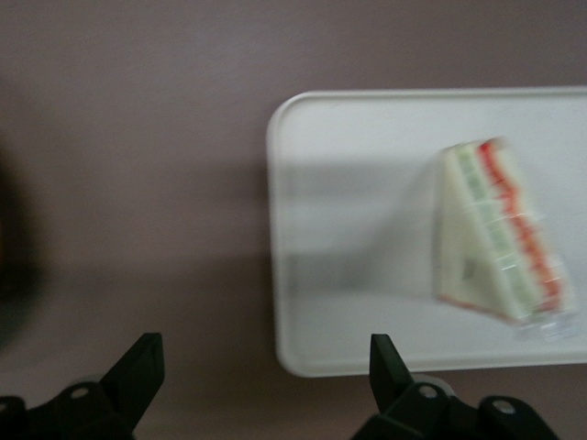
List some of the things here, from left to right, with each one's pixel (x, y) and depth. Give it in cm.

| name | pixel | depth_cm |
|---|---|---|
| white tray | [351, 175] | 30.5 |
| wrapped sandwich | [496, 258] | 25.2 |

